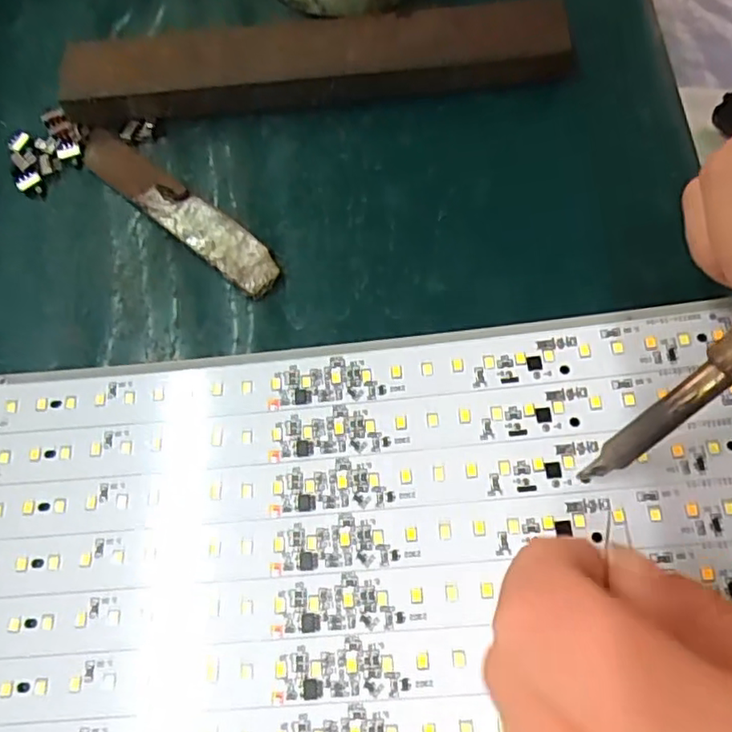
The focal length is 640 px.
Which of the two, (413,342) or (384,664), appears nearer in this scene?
(384,664)

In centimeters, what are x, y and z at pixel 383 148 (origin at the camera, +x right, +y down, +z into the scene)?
(0.7, -8.4, 24.7)

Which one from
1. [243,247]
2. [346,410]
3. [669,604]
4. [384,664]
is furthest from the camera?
[243,247]

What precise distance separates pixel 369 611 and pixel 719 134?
0.693 meters

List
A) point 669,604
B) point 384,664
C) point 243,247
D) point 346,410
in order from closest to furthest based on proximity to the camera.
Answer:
point 669,604 < point 384,664 < point 346,410 < point 243,247

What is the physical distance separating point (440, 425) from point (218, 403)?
7.3 cm

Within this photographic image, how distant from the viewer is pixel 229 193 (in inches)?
9.67

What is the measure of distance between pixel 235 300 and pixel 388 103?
0.328 feet

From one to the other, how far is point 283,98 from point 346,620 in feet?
0.630

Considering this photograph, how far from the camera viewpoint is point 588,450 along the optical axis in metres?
0.191

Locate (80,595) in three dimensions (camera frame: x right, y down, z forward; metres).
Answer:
(-0.086, 0.069, 0.192)

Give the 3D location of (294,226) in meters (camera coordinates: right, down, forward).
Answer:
(-0.027, -0.052, 0.240)

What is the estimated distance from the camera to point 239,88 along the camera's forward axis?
24.7 cm

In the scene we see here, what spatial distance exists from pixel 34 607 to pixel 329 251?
0.149 m

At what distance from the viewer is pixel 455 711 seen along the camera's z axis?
0.172 meters

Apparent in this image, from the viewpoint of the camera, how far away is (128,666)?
0.185m

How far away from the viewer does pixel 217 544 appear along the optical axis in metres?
0.195

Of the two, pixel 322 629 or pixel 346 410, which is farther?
pixel 346 410

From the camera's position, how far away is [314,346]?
0.712 ft

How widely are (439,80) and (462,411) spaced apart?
132 mm

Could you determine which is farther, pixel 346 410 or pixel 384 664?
pixel 346 410

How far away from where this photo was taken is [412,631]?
0.180 m

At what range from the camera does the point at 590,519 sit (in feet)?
0.603
